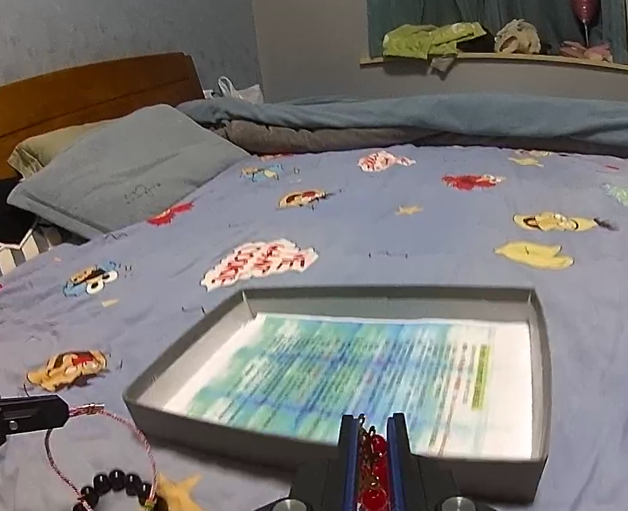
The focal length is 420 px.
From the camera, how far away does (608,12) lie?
1638 millimetres

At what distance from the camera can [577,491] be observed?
16.6cm

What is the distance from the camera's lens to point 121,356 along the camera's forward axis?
1.398ft

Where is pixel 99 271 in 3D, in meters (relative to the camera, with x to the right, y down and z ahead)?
(-0.386, 0.015, 0.686)

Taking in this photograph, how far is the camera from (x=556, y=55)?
1.977 meters

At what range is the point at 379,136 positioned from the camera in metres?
1.247

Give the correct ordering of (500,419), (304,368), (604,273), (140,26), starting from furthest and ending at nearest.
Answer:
(140,26) → (604,273) → (304,368) → (500,419)

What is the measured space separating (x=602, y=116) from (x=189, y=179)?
1.181 m

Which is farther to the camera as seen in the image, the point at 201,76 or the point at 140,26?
the point at 201,76

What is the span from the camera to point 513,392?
0.837ft

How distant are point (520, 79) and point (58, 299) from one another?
90.28 inches

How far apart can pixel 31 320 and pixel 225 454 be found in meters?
0.519

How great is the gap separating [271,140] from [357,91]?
1226 mm

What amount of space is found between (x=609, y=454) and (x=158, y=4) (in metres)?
2.247

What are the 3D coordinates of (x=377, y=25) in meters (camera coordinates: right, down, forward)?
(0.319, -1.353, 2.168)

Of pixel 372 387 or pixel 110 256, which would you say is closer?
pixel 372 387

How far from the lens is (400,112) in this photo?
1.226 metres

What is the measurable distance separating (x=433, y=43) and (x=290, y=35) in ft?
2.899

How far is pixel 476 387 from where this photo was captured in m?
0.270

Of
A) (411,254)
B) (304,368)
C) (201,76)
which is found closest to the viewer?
(304,368)

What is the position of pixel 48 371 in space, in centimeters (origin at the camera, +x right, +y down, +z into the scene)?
(-31.7, 11.8, 40.9)

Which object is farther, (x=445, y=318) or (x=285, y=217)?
(x=285, y=217)

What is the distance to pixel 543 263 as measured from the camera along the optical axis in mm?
430
